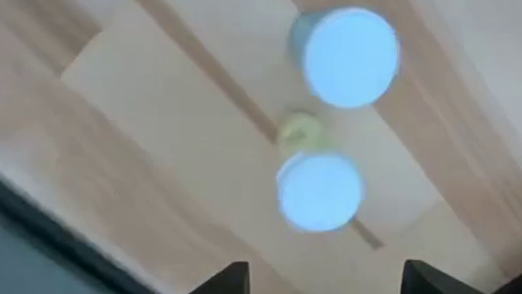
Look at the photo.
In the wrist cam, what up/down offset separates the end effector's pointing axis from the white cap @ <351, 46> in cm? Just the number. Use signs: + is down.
-5.7

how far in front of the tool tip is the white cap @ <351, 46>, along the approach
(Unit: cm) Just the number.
2.8

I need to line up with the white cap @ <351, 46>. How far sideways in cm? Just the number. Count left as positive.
-0.7

